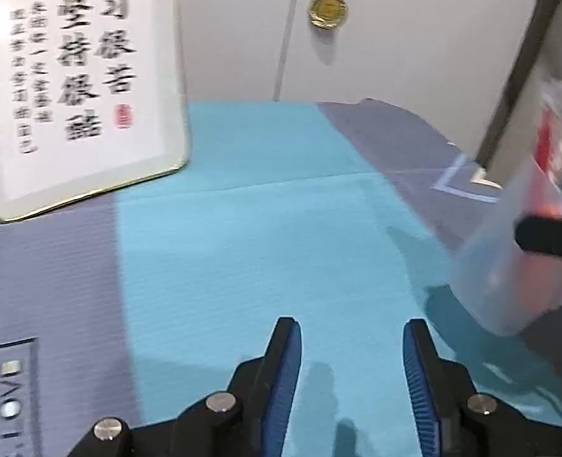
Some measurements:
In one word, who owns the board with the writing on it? Unknown
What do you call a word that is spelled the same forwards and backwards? It is called a palindrome.
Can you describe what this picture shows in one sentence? My two dark gripper fingers are open over a teal strip on a grey-purple surface, with a board of Chinese calligraphy at the left and a translucent container at the right.
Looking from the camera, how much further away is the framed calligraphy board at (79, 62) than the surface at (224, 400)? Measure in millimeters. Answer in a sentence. Behind the surface at (224, 400), at a greater camera distance, sits the framed calligraphy board at (79, 62), by 179 mm.
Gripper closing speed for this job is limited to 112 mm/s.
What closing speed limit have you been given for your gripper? My gripper's closing speed is limited to 112 mm/s.
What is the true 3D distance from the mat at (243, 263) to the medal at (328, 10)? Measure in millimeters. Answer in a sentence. The Euclidean distance from the mat at (243, 263) to the medal at (328, 10) measures 492 mm.
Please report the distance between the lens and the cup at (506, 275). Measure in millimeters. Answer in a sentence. Measured from the camera, the cup at (506, 275) is 184 mm away.
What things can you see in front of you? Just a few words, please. Calligraphy board, teal strip, translucent container, round gold-coloured object.
